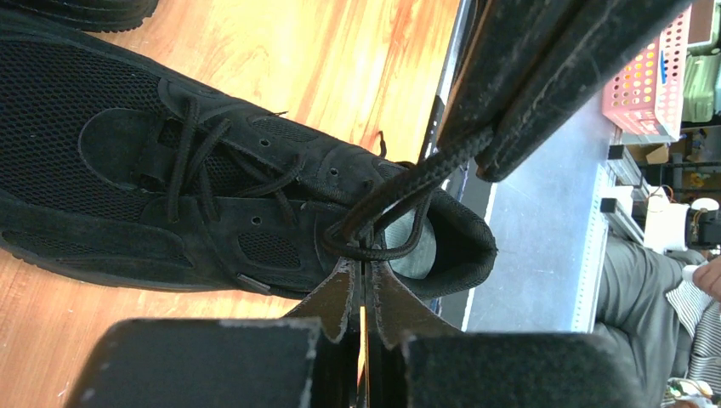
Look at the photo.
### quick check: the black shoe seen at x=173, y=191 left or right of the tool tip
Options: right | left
left

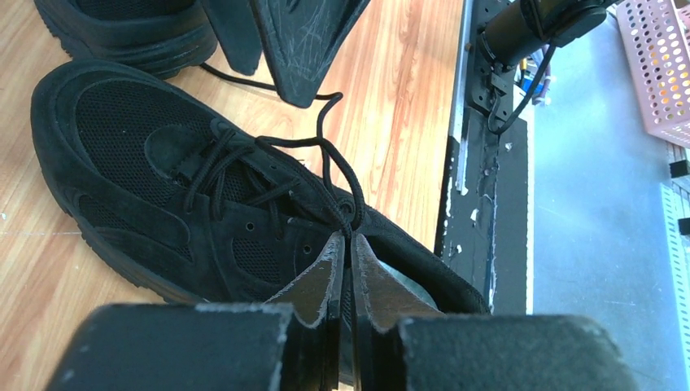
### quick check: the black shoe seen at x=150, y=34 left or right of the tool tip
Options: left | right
left

